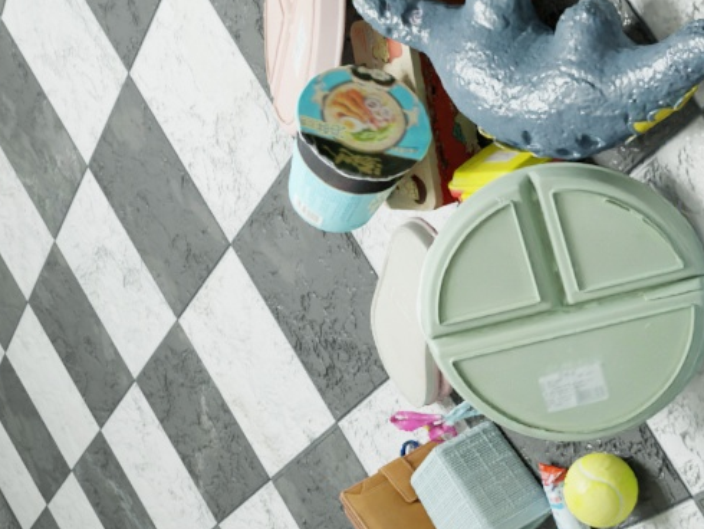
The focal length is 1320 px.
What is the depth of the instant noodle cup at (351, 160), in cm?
110.4
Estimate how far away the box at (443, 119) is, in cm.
114.5
